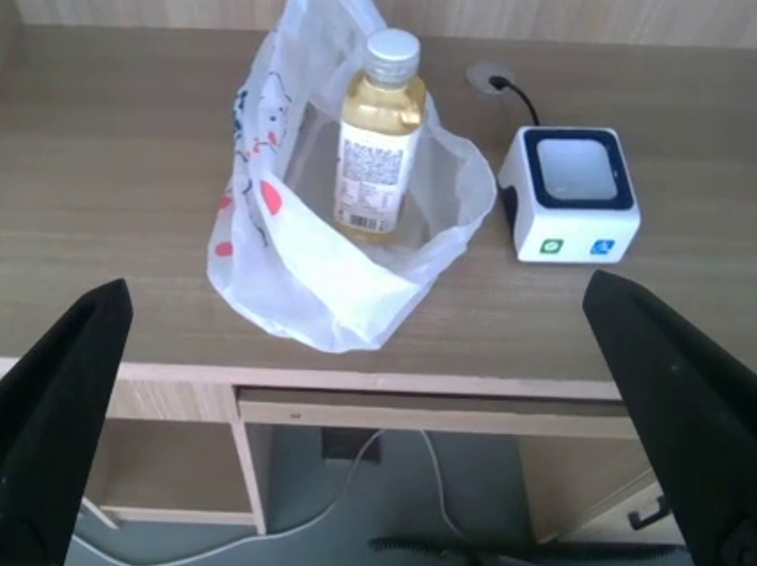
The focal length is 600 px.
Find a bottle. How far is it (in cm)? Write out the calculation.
Pixel: (385, 98)
Endpoints: (341, 126), (416, 145)
Span in the image = √((416 - 341)² + (145 - 126)²) = 77 px
Real span ≈ 5.7 cm
Depth = focal length × real span / span in the image = 600 × 5.7 / 77 = 44.4 cm
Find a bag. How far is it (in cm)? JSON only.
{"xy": [330, 292], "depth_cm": 43.0}
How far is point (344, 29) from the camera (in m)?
0.57
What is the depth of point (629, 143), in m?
0.61
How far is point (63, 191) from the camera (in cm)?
56.5
